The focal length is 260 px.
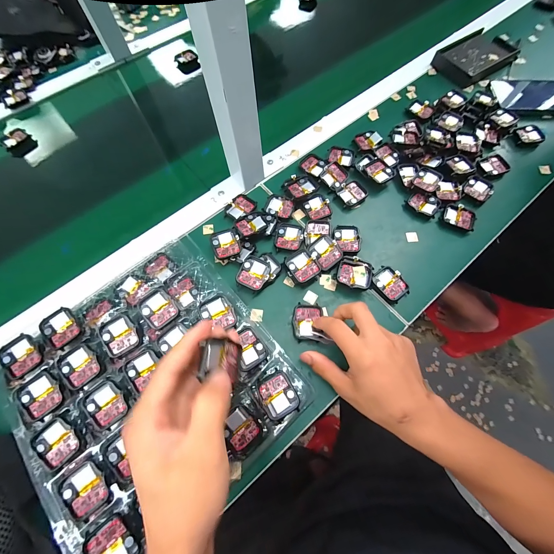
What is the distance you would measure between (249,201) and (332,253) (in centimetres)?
15.0

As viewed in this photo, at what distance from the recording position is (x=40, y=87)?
52.6cm

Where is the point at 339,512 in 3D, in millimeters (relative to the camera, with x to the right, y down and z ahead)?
(84, 315, 355)

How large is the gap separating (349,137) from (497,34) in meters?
0.41

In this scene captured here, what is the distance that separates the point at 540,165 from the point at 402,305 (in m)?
0.35

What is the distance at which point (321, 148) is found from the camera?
0.44 meters

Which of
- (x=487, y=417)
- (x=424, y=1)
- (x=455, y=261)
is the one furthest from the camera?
(x=424, y=1)

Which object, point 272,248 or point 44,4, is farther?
point 44,4

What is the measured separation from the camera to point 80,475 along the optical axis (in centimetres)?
26.3

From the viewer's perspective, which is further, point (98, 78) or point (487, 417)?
point (487, 417)

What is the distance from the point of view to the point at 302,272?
1.139 ft

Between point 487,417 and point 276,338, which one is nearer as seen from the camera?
point 276,338

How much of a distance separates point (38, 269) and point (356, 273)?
1.488 feet

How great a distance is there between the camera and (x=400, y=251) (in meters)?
0.37

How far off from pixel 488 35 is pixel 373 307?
626mm

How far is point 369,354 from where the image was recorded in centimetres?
26.1

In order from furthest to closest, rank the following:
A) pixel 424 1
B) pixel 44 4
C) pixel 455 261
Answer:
pixel 424 1, pixel 44 4, pixel 455 261

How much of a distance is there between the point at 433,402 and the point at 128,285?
38.4 cm

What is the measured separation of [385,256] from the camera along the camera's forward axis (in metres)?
0.37

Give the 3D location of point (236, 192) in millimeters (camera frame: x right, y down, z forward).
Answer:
(-63, -131, 409)

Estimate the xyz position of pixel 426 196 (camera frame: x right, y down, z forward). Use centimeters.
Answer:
(22.4, -12.0, 39.2)

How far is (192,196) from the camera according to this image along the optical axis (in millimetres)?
438

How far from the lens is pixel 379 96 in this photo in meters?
0.49
